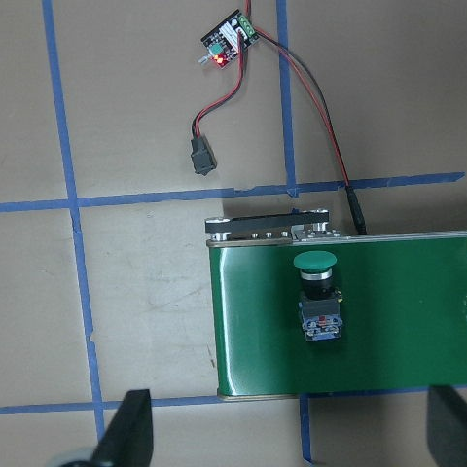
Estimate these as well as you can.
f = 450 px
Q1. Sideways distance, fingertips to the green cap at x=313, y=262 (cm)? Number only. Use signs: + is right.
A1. +4.4

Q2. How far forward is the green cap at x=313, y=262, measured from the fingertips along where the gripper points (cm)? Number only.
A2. 25.8

